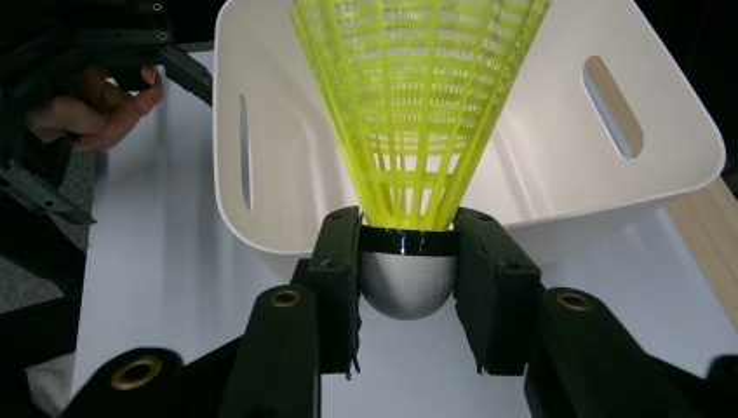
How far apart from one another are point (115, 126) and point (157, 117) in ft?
0.347

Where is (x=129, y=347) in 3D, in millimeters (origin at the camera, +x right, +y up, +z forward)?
(-180, -104, 282)

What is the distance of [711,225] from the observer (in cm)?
36.7

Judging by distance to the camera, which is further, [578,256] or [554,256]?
[578,256]

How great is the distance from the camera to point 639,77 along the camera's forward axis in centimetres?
24.0

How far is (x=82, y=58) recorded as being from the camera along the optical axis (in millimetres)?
217

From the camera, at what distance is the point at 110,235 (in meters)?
0.319

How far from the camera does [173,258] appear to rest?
0.313m

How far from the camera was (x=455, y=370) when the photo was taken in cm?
28.3

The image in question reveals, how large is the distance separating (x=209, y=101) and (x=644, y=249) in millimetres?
367

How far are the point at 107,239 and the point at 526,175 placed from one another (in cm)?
37.2

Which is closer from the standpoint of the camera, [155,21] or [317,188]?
[155,21]

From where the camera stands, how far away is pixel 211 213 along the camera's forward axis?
331mm

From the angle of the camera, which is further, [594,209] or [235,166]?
[235,166]

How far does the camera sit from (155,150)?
0.354 m

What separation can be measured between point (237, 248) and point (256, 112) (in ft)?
0.384

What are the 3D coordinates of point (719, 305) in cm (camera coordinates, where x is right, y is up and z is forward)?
(29.0, -8.0, 31.0)
